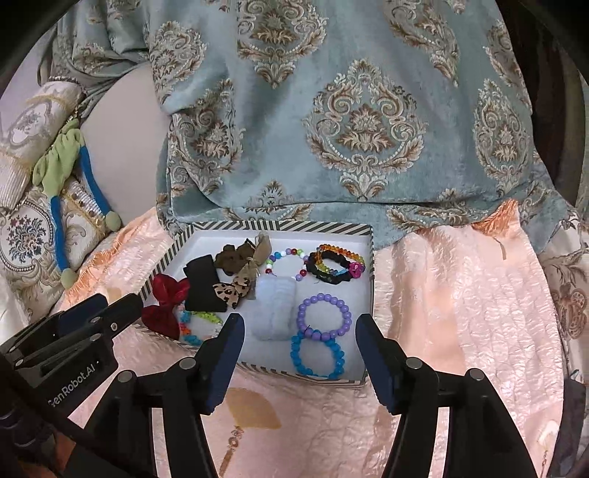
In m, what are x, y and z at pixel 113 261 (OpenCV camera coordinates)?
(-0.439, 0.002, 0.416)

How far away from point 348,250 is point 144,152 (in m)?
0.590

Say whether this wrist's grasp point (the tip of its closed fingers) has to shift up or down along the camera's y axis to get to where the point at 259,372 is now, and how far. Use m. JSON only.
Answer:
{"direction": "down", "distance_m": 0.079}

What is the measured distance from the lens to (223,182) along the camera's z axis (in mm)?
445

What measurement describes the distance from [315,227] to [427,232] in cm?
18.7

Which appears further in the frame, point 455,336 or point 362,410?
point 455,336

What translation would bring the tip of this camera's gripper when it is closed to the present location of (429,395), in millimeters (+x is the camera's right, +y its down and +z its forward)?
(41, 7, -75)

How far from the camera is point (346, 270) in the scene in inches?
11.54

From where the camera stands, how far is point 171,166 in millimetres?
402

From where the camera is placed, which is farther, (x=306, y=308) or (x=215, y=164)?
(x=215, y=164)

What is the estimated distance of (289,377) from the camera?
20.0cm

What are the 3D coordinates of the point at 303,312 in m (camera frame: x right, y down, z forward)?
(0.008, 0.062, 0.268)

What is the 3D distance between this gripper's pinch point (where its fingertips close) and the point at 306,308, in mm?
148

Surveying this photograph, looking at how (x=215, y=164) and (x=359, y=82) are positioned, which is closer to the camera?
(x=359, y=82)

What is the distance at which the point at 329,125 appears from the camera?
13.33 inches

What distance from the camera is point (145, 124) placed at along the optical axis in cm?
41.6

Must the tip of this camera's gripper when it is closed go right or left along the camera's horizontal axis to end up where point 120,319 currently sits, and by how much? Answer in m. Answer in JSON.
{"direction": "left", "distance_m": 0.113}

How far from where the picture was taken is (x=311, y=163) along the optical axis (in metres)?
0.373

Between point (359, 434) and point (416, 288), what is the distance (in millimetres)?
175

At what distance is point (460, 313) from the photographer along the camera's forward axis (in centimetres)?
22.9

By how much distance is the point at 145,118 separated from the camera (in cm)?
40.5

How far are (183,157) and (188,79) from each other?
18.2cm

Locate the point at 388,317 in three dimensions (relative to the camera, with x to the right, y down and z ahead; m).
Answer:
(0.108, 0.068, 0.248)

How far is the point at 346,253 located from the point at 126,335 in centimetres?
37.0

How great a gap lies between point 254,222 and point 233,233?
0.053 metres

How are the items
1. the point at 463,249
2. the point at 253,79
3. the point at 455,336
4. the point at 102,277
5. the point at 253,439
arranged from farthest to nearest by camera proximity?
the point at 102,277, the point at 253,79, the point at 463,249, the point at 455,336, the point at 253,439

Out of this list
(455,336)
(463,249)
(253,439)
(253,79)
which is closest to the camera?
(253,439)
